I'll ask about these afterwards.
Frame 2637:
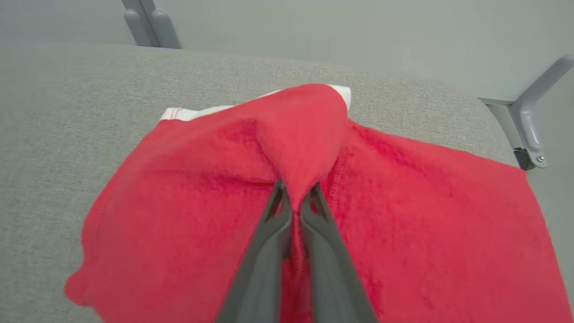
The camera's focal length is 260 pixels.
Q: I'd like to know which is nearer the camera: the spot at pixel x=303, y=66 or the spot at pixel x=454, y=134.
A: spot at pixel x=454, y=134
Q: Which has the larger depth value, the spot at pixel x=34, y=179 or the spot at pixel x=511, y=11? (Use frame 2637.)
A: spot at pixel x=511, y=11
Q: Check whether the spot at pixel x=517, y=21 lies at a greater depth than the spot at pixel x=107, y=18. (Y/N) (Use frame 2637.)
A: N
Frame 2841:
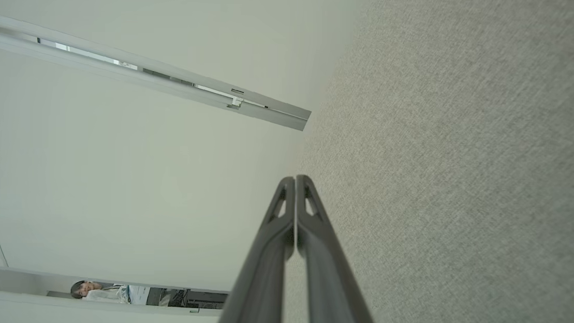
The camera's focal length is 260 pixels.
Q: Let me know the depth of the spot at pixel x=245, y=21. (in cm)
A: 64.6
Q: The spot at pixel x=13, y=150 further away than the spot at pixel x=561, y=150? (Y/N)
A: Y
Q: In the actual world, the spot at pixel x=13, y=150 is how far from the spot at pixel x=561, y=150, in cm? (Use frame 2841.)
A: 120.5
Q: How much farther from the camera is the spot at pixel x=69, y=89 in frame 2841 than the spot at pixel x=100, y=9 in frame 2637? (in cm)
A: 13.0
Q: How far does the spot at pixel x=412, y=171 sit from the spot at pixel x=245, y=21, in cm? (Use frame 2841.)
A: 61.6
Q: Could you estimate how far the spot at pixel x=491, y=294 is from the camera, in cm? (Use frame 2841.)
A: 12.6
